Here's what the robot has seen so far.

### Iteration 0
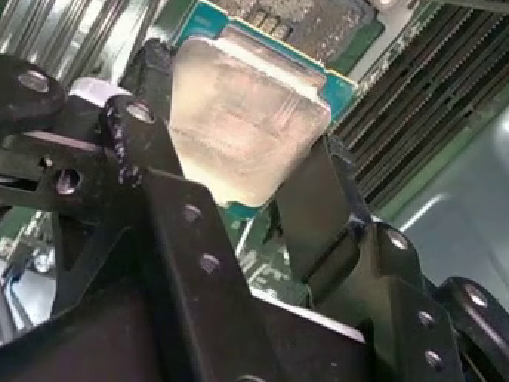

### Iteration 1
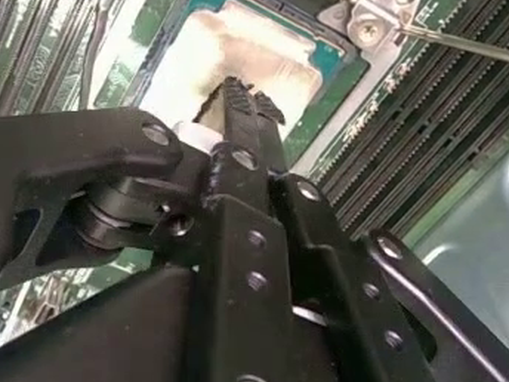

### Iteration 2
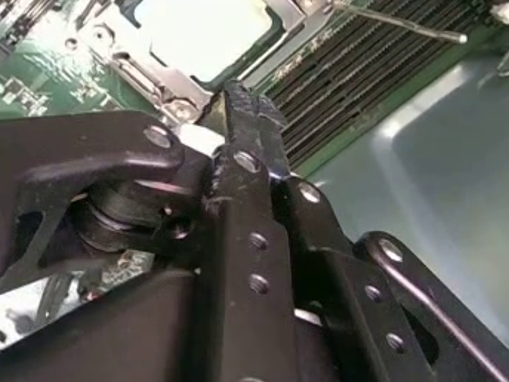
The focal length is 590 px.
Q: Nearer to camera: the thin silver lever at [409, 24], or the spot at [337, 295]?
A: The spot at [337, 295].
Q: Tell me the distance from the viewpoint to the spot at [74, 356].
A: Roughly 2.6 in.
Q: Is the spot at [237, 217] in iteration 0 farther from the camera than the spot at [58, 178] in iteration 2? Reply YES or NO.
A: YES.
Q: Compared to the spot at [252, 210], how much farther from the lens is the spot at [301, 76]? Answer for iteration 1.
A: Roughly 2.5 in.
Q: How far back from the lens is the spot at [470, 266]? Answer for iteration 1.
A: Roughly 7.6 in.
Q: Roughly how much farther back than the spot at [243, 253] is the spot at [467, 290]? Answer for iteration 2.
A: Roughly 3.9 in.
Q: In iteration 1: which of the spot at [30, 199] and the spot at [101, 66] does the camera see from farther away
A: The spot at [101, 66].
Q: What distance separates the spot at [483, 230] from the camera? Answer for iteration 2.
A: Roughly 7.9 in.
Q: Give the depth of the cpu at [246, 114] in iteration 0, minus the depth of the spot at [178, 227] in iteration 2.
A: 1.3 in.
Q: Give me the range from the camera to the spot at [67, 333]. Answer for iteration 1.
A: Roughly 2.6 in.
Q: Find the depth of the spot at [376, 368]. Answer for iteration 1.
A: Roughly 3.2 in.
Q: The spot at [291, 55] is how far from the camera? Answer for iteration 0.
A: Roughly 5.5 in.
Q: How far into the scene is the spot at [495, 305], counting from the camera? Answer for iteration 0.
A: Roughly 4.7 in.
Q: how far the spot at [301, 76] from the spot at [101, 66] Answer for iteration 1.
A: Roughly 2.2 in.
